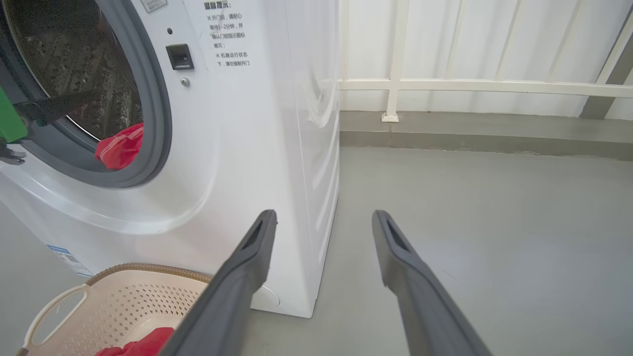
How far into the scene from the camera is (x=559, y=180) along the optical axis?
0.80 meters

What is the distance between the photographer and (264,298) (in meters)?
0.44

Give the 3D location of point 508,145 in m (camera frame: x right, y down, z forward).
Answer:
(0.762, -0.203, 0.937)

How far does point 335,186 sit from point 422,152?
52.6cm

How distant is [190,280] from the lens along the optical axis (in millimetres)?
429

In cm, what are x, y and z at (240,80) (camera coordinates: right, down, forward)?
(-6.6, -10.2, 21.0)

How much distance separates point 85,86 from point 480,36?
126.4 cm

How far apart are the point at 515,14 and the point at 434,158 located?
0.58 meters

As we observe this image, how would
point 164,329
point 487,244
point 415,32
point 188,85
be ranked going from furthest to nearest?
point 415,32, point 487,244, point 164,329, point 188,85

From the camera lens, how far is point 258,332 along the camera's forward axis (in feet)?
1.55

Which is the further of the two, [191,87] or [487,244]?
[487,244]

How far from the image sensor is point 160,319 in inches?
19.76

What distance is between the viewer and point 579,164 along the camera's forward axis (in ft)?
2.83

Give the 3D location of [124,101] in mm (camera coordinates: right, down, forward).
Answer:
(-478, -240, 595)

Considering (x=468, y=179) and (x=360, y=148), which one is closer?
(x=468, y=179)

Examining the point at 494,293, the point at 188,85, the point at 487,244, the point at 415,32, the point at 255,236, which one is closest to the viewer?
the point at 255,236

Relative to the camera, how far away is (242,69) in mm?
204

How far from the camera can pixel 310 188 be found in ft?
1.22

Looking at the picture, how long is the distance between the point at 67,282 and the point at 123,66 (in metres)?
0.57

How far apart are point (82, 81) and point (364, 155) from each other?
89.0 centimetres

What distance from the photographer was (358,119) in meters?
1.13

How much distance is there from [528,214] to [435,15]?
0.79 metres

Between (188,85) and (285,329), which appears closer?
(188,85)
